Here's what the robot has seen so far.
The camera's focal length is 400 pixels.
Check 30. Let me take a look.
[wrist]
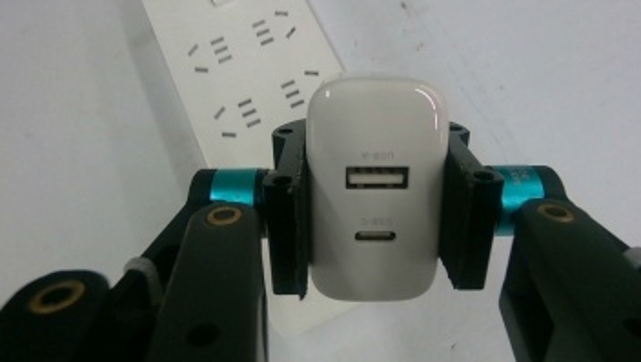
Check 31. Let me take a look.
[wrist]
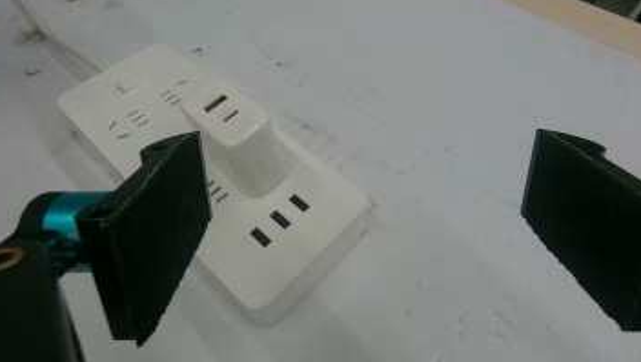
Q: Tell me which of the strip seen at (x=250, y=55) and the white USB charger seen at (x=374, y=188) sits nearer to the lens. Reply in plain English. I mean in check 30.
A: The white USB charger, I think.
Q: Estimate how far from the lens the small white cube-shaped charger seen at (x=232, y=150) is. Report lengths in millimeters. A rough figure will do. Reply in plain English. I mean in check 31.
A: Depth: 184 millimeters.
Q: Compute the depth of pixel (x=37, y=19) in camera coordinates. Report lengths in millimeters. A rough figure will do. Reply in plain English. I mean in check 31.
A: 379 millimeters from the camera.
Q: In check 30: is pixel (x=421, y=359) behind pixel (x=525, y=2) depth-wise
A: No
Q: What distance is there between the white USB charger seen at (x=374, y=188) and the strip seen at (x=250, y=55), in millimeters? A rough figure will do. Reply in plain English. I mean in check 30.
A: Close to 157 millimeters.
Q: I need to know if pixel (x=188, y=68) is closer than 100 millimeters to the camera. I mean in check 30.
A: No
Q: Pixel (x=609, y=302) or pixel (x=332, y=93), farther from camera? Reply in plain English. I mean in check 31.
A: It's pixel (x=332, y=93).
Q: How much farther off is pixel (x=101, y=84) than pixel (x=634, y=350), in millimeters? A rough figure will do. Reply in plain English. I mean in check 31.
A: About 86 millimeters.
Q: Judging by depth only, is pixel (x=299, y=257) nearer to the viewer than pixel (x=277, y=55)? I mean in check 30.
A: Yes
